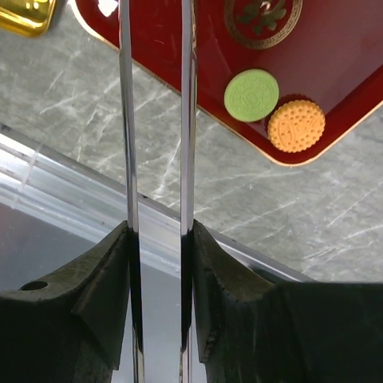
The green cookie near (252, 95) less wide than 26 mm?
nope
need distance the orange cookie near (296, 125) to the green cookie near (252, 95)
In millimeters, please.
48
